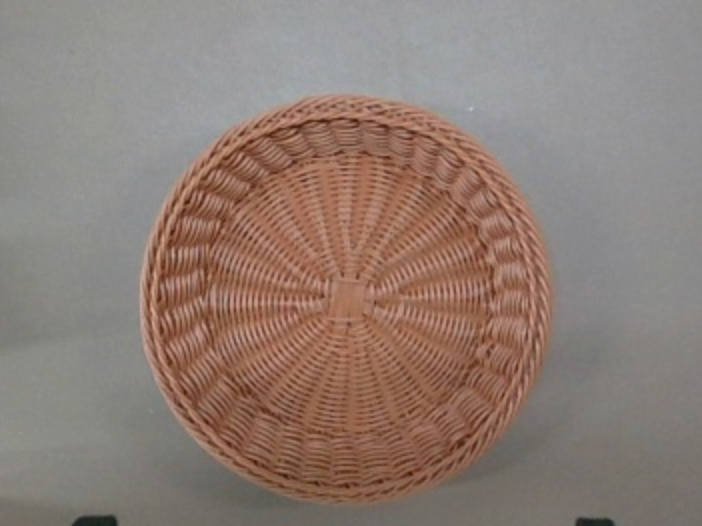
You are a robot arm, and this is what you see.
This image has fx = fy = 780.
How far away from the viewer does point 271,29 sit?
23.4 inches

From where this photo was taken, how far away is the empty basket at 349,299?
23.5 inches

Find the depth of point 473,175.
21.8 inches

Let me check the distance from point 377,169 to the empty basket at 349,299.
4.0 inches

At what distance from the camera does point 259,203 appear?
23.3 inches

